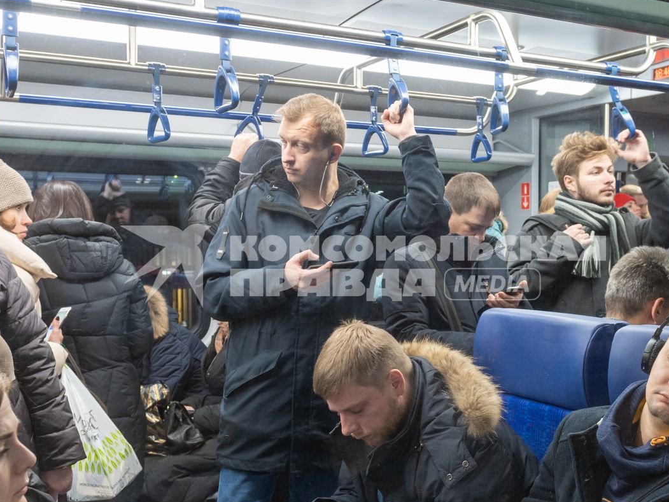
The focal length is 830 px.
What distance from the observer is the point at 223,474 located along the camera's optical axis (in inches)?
72.4

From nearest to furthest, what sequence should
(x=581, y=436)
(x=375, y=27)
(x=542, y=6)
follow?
(x=542, y=6), (x=581, y=436), (x=375, y=27)

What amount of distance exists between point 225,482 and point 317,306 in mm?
441

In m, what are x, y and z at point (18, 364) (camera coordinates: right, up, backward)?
(-0.57, -0.20, -1.51)

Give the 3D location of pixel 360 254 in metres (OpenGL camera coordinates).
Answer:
(0.06, -0.01, -1.82)

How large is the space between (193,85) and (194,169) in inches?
12.4

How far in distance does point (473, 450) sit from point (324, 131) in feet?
2.64

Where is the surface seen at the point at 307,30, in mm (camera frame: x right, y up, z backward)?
(-60, 492, -1864)

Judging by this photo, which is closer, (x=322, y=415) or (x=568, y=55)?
(x=322, y=415)

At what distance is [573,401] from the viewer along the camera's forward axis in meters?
1.94

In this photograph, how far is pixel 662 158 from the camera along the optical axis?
6.74 ft

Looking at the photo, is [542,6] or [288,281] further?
[288,281]

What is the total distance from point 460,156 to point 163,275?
75 cm

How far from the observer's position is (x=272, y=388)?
1845 mm

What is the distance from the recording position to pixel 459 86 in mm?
2151

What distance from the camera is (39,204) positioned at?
154 cm

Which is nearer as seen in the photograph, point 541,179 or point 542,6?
point 542,6

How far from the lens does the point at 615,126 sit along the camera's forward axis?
205 centimetres

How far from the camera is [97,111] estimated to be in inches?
77.7

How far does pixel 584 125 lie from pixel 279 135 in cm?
78

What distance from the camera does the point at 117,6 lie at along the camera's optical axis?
1.71m

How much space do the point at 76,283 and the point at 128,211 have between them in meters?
0.18

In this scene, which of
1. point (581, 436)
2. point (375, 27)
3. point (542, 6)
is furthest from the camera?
point (375, 27)
